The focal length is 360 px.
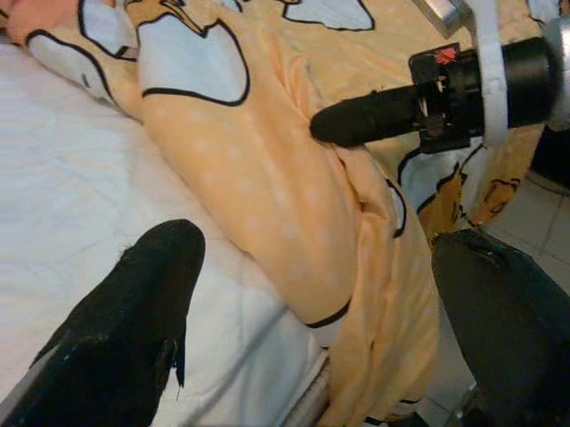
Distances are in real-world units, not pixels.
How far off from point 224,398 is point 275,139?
0.179m

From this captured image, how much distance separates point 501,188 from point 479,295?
73.8 cm

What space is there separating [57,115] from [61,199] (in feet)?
0.361

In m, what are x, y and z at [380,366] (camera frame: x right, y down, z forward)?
(0.070, 0.115, 0.277)

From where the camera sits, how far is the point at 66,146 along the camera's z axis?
1.043 feet

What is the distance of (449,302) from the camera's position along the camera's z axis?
0.091m

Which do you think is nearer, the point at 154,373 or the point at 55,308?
the point at 154,373

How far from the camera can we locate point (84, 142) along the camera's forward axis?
321 millimetres

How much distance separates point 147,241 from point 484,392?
78 mm

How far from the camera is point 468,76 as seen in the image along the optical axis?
7.55 inches

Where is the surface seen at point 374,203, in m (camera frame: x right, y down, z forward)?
(0.060, -0.009, 0.255)

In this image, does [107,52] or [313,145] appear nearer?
[313,145]

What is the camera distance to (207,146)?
27.2cm

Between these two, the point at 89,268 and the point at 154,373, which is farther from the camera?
the point at 89,268

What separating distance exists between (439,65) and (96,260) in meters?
0.248

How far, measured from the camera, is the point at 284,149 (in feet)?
0.893

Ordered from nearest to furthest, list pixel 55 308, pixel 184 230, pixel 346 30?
pixel 184 230
pixel 55 308
pixel 346 30

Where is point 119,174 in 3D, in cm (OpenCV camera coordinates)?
(-13.8, -3.4, 29.9)

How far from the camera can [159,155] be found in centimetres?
31.3

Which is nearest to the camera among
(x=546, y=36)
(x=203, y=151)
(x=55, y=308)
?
(x=546, y=36)

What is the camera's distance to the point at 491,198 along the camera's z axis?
28.42 inches

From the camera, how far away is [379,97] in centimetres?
22.2

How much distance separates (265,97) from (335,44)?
159mm
